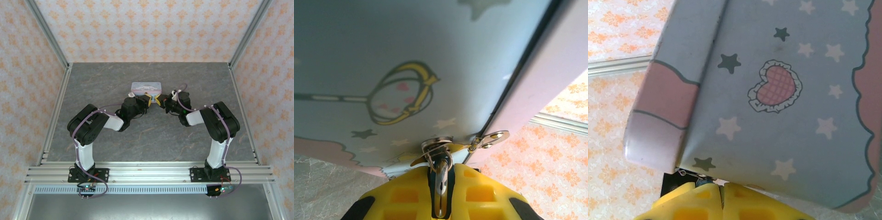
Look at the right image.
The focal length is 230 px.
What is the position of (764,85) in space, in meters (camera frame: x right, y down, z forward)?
(0.010, -0.008, 0.078)

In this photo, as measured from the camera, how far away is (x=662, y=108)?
70 mm

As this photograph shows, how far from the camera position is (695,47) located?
0.07 metres

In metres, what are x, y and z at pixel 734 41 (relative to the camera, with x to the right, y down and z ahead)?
(0.000, -0.023, 0.079)

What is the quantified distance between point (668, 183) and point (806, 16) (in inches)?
6.84

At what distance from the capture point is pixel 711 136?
73mm

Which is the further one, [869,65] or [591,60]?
[591,60]

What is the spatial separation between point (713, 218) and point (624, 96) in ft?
2.46

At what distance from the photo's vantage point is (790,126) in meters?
0.08

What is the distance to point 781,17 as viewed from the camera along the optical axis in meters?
0.08

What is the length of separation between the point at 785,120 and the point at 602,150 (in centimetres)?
73.9

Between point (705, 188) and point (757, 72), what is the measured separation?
0.04 metres

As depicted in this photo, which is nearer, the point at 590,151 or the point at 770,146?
the point at 770,146

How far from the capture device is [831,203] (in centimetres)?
8.1

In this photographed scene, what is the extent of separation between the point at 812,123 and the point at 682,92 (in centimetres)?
4.3

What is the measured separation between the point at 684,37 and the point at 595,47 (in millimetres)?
687

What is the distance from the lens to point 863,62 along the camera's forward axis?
0.08 meters

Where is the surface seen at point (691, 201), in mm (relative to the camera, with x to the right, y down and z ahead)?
(-14, 29, 74)

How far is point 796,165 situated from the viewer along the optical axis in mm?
75

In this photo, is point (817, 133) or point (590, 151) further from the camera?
point (590, 151)

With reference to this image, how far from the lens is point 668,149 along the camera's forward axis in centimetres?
7.1
